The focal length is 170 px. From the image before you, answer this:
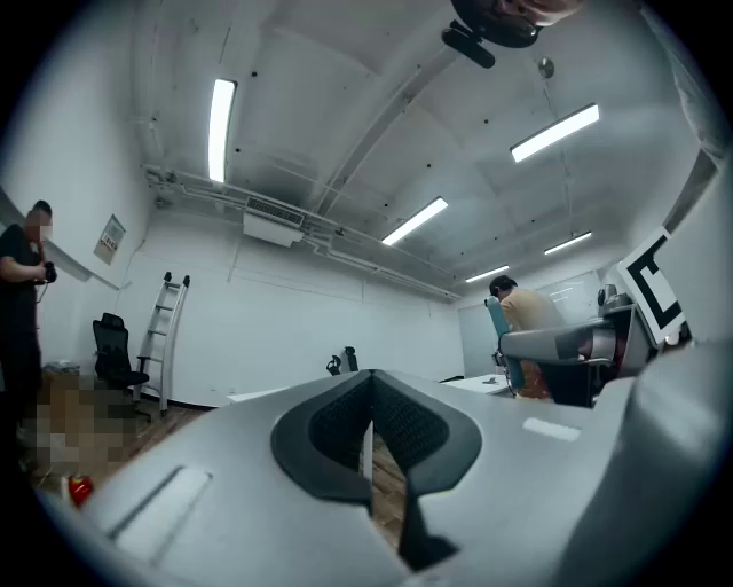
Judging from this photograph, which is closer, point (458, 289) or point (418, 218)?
point (418, 218)

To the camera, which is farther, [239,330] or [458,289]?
[458,289]

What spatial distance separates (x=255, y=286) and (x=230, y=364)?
233.85 inches

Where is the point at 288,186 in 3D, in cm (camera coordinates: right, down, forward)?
(-610.9, -760.9, 1048.7)

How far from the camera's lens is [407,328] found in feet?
63.71

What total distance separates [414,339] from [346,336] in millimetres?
8548

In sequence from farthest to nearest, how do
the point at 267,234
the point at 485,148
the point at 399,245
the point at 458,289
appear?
the point at 458,289
the point at 399,245
the point at 267,234
the point at 485,148

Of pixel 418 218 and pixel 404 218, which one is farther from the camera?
pixel 404 218

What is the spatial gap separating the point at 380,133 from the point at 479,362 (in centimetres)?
2685.9

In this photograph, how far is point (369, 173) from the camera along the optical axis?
10.73m

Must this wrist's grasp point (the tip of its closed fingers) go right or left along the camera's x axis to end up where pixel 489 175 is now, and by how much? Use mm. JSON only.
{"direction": "right", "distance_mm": 8689}

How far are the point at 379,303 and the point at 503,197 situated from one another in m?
15.41

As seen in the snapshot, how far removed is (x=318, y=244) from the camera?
13.14 meters

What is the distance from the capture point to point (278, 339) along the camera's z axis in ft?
38.83

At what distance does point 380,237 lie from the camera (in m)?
17.60

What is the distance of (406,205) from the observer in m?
13.57

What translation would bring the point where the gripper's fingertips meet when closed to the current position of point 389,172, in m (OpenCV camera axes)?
(1.085, -8.478, 10.574)

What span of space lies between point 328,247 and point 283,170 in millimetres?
6396

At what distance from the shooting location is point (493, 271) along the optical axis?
60.349 ft

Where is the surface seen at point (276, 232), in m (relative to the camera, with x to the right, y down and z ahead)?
(-7.156, -4.501, 11.415)

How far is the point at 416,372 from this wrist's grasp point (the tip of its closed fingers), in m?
21.04

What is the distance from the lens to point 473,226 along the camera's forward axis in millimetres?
15559

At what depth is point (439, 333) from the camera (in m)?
22.50

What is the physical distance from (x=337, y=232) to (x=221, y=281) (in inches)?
367.00

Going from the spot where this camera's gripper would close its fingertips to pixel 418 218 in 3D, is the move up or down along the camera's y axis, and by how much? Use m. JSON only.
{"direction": "up", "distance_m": 4.748}

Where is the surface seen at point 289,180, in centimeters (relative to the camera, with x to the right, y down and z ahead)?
(-584.7, -777.6, 1006.9)

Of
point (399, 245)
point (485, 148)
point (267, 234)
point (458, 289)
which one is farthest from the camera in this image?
point (458, 289)
